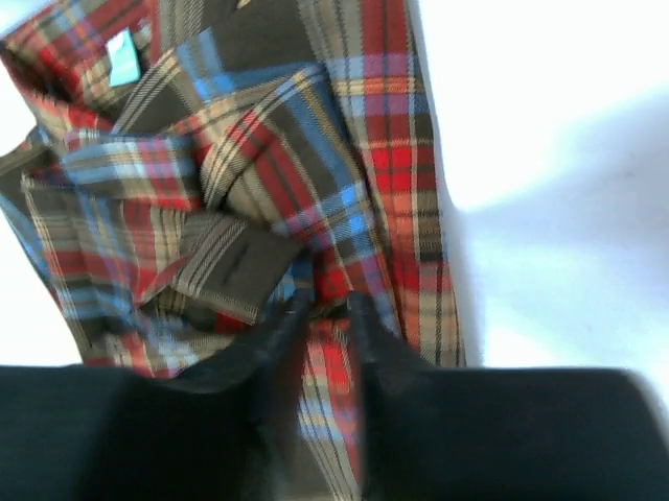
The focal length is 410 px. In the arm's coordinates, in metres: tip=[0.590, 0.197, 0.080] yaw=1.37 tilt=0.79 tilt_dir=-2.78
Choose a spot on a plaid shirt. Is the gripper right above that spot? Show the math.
Plaid shirt: pixel (387, 177)
Going straight down, the gripper lands at: (366, 276)
Error right in the picture ~ 0.009 m
Error up in the picture ~ 0.043 m
Picture right, in the arm's axes = (cos(yaw), sin(yaw)) = (cos(1.37), sin(1.37)) = (0.199, 0.980)
Picture up, in the arm's axes = (-sin(yaw), cos(yaw)) = (-0.980, 0.199)
Move = error right * picture right + error up * picture up = 0.009 * (0.199, 0.980) + 0.043 * (-0.980, 0.199) = (-0.040, 0.017) m
Target = tip + move = (0.590, 0.197) + (-0.040, 0.017) = (0.550, 0.214) m
Distance to move = sqrt((-0.040)**2 + 0.017**2) = 0.043 m
Lined up (within 0.02 m)? 0.043 >= 0.02, so no
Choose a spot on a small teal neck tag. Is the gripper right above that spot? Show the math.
Small teal neck tag: pixel (122, 58)
Going straight down, the gripper lands at: (366, 276)
Error right in the picture ~ -0.154 m
Error up in the picture ~ 0.104 m
Picture right, in the arm's axes = (cos(yaw), sin(yaw)) = (cos(1.37), sin(1.37)) = (0.199, 0.980)
Picture up, in the arm's axes = (-sin(yaw), cos(yaw)) = (-0.980, 0.199)
Move = error right * picture right + error up * picture up = -0.154 * (0.199, 0.980) + 0.104 * (-0.980, 0.199) = (-0.133, -0.130) m
Target = tip + move = (0.590, 0.197) + (-0.133, -0.130) = (0.457, 0.067) m
Distance to move = sqrt((-0.133)**2 + (-0.130)**2) = 0.186 m
Lined up (within 0.02 m)? 0.186 >= 0.02, so no
